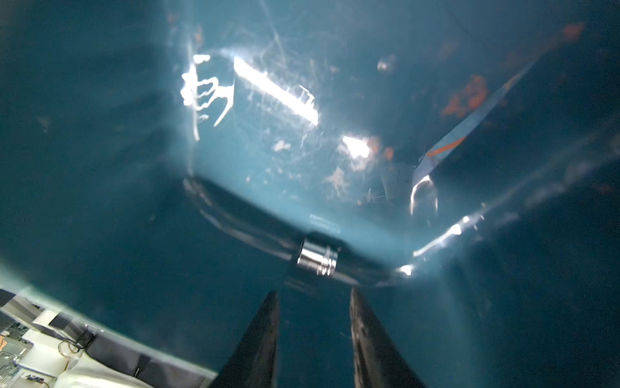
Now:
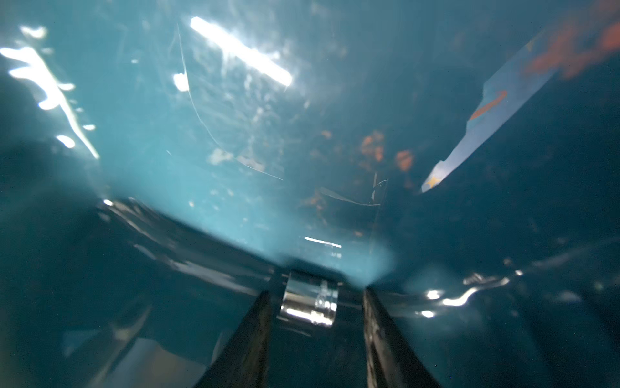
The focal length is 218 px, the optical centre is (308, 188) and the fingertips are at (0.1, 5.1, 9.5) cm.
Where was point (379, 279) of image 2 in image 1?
[366, 248]
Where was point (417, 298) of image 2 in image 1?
[392, 272]
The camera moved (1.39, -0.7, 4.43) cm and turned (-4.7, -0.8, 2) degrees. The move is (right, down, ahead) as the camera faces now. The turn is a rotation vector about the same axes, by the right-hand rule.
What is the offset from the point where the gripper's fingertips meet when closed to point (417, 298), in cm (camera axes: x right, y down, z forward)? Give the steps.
Match in image 1: (392, 272)
Lens distortion: small
Without the rotation = (392, 272) rotated by (4.7, 0.8, -2) degrees = (396, 250)
Shift in y = 250 - 298 = -48 px
Pixels from centre = 250 - 188 = 62 px
Depth = (focal length * move down - pixels from centre * move ahead) / shift = (218 * (-0.7) - 62 * 4.43) / (-48) = (-152.6 - 274.66) / (-48) = -427.26 / (-48) = 8.9 cm
Right of the camera: about 4.5 cm
Down from the camera: about 4.2 cm
Offset = (right, down, depth) - fingertips = (4.5, 4.2, 8.9) - (0.1, 5.1, 9.5) = (4.4, -0.9, -0.6) cm
If I closed now, would that point be between the fingertips? maybe
